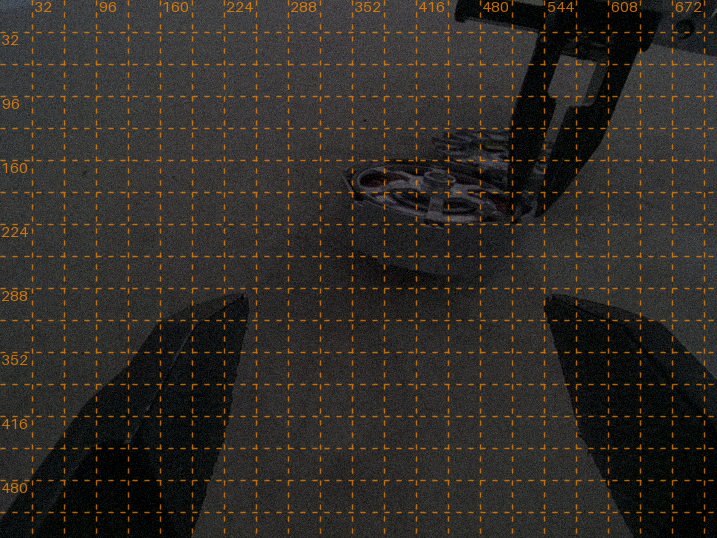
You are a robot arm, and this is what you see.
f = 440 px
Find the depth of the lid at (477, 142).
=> 272 millimetres from the camera.
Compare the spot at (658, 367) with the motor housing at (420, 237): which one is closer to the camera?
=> That's the spot at (658, 367).
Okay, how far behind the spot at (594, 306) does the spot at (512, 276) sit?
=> That's about 118 millimetres.
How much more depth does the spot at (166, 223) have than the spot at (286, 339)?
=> 50 millimetres, approximately.
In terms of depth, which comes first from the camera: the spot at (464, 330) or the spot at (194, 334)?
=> The nearer one is the spot at (194, 334).
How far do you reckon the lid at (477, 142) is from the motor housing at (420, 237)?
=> It's about 124 millimetres.
